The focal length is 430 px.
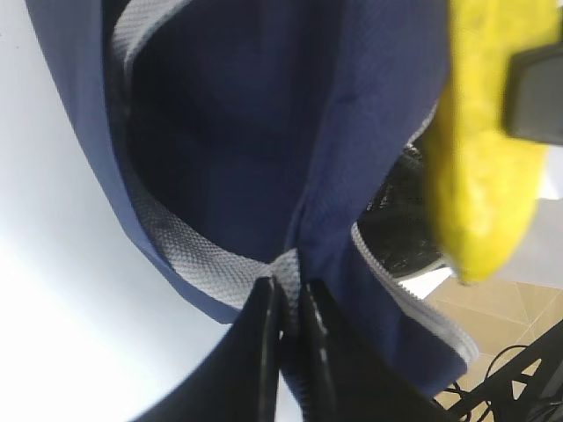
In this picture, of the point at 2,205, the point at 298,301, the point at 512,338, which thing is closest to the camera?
the point at 298,301

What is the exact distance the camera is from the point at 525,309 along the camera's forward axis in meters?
1.82

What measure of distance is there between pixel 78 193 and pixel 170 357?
11.6 cm

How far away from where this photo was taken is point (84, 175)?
0.25 meters

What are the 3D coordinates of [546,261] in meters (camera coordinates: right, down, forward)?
(0.744, 0.183, 1.224)

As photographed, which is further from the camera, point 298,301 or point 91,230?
point 91,230

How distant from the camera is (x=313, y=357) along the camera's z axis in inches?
3.39

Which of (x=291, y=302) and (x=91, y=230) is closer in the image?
(x=291, y=302)

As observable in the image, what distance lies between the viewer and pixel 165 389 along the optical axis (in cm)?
27.4

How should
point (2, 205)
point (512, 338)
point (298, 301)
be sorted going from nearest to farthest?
point (298, 301), point (2, 205), point (512, 338)

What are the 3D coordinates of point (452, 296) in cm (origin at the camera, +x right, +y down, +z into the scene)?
(62.9, 36.9, 160.0)

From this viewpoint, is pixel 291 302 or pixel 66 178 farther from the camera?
pixel 66 178

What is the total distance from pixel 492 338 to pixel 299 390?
188.9 centimetres

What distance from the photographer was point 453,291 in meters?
1.60

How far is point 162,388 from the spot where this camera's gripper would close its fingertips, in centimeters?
19.3

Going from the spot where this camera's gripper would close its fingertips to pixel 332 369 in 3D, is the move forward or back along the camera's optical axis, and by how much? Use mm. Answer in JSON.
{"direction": "back", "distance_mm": 45}

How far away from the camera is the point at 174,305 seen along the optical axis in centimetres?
27.7

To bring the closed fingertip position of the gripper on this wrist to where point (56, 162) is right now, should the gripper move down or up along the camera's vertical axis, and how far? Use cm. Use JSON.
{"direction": "up", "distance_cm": 5.1}

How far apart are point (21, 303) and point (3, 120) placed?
98mm

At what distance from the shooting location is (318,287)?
0.11 m

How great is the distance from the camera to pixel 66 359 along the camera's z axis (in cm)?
24.6

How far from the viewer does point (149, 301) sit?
0.882 feet

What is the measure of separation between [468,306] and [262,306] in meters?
1.75

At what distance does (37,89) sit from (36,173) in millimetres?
46

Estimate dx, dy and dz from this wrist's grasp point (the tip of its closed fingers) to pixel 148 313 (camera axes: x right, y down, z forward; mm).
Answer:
(-85, 41, 148)

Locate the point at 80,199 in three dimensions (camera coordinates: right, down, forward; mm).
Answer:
(-115, 2, 250)

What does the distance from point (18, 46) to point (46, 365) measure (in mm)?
175
